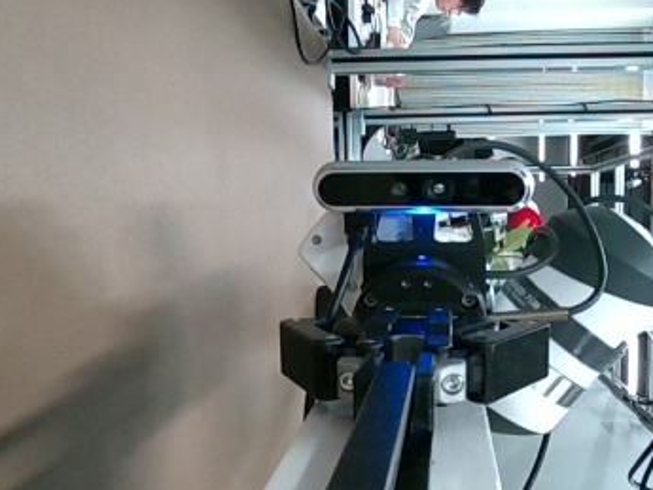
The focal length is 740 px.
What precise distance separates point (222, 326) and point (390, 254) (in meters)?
0.343

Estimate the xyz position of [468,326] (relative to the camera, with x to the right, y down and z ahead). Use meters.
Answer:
(0.061, 0.035, 0.307)

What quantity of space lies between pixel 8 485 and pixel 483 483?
21.8 cm

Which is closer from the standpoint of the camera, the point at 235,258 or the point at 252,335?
the point at 235,258

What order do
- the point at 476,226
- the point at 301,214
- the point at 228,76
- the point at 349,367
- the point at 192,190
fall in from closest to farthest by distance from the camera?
the point at 349,367, the point at 476,226, the point at 192,190, the point at 228,76, the point at 301,214

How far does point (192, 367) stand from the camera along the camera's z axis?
0.577 metres

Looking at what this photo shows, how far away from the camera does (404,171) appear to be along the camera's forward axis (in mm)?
350

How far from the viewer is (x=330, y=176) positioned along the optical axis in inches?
13.98

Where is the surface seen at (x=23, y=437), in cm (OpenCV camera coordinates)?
(-13.6, 8.7, 33.7)

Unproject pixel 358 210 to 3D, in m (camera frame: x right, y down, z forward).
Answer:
(0.016, -0.016, 0.360)

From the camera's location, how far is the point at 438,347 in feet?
0.899

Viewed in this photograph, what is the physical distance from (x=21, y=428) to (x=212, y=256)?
1.042 feet

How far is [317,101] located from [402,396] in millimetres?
1151

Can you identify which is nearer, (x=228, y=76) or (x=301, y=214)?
(x=228, y=76)

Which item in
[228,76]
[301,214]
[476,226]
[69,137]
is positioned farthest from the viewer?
[301,214]

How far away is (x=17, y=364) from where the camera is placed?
338 millimetres

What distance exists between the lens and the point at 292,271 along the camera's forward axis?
3.330 ft

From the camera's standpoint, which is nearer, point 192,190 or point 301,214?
point 192,190

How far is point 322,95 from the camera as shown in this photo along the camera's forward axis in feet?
4.610

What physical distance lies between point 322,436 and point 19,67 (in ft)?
0.740

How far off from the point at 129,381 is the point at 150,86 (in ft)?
0.652

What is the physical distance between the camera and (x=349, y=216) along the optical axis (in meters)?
0.365

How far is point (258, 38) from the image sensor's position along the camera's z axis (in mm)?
861
